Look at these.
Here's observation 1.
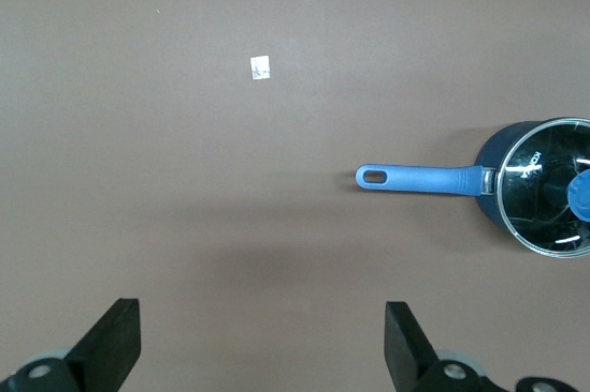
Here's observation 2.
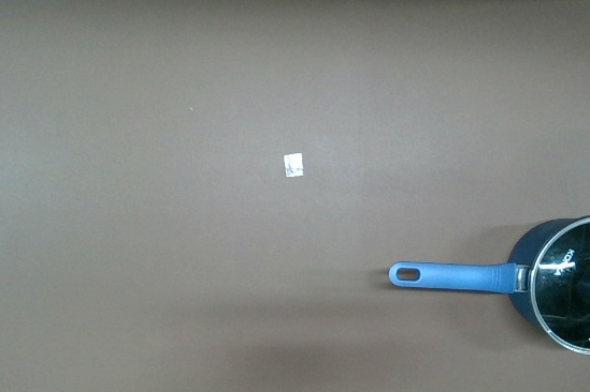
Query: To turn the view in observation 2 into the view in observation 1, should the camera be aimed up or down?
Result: Down.
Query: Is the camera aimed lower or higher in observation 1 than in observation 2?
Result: Lower.
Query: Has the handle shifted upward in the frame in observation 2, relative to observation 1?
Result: No.
